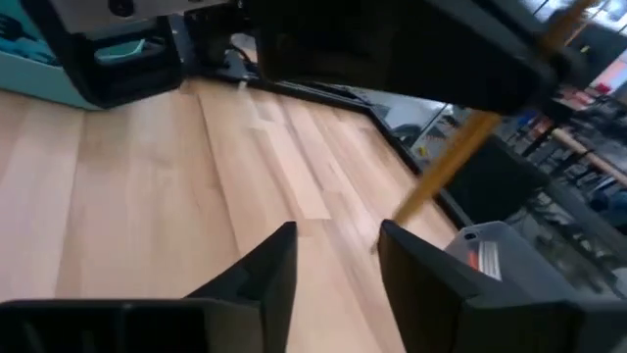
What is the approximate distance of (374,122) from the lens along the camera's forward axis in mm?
716

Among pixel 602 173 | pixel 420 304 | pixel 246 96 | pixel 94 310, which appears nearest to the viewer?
pixel 94 310

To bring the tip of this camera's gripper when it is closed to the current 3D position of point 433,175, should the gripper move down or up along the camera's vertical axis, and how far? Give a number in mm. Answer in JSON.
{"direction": "up", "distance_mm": 20}

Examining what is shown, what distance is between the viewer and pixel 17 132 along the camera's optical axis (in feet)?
0.965

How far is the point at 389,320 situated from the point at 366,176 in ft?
0.829

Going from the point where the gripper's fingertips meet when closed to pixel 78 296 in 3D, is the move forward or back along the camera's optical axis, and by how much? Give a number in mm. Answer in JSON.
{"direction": "forward", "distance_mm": 112}

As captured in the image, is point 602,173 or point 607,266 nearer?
point 602,173

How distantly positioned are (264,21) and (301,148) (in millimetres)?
406

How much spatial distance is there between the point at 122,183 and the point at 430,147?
3.222 metres

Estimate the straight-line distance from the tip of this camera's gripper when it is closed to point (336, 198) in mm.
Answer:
337

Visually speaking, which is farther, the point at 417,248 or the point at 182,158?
the point at 182,158

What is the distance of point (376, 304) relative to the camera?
1.106 ft

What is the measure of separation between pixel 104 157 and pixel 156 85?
265 mm

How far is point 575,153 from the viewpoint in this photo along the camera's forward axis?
223.2cm

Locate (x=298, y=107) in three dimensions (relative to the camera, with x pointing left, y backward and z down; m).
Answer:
(0.026, -0.607, -0.135)

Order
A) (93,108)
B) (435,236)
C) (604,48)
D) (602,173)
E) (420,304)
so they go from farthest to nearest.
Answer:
(604,48), (602,173), (435,236), (93,108), (420,304)

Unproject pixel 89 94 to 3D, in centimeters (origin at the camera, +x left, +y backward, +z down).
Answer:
(6.4, -9.1, -2.4)

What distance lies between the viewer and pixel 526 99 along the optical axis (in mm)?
72

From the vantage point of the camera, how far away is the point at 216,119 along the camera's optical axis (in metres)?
0.456

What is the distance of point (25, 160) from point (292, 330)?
278mm

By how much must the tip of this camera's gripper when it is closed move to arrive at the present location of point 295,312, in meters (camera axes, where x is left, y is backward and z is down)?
(0.025, -0.178, 0.103)

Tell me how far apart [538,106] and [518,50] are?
0.013 metres

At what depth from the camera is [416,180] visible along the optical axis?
1.968 feet

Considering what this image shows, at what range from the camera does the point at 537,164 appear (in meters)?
2.490

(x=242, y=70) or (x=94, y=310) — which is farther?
(x=242, y=70)

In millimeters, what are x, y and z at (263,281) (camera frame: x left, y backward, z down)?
(10, -64, 21)

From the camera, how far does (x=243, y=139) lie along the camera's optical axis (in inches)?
17.70
